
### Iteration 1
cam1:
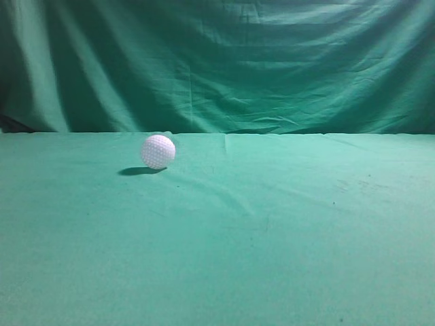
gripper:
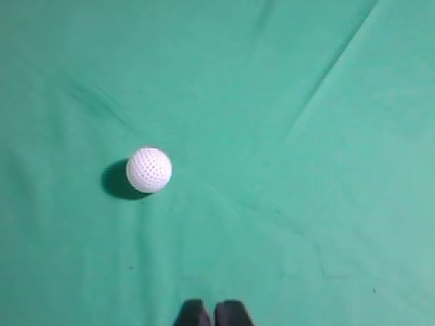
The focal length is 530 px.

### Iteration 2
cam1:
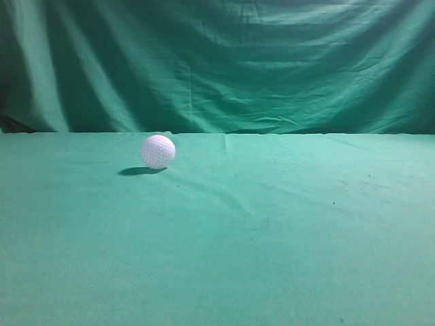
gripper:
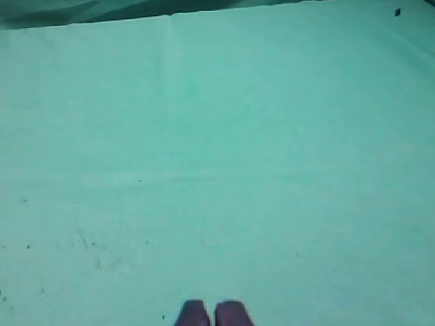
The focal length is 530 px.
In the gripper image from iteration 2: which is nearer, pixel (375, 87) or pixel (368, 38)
pixel (375, 87)
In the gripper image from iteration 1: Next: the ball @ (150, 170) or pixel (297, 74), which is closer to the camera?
the ball @ (150, 170)
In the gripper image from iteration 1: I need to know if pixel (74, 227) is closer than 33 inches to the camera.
yes
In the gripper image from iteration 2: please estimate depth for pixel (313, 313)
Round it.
11 inches
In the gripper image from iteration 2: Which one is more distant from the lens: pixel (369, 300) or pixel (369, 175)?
pixel (369, 175)
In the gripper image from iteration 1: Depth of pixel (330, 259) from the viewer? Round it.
18 inches
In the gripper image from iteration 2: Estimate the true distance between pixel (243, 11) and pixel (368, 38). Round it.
7 inches
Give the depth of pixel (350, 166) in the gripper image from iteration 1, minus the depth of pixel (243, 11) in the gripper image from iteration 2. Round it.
-7 inches
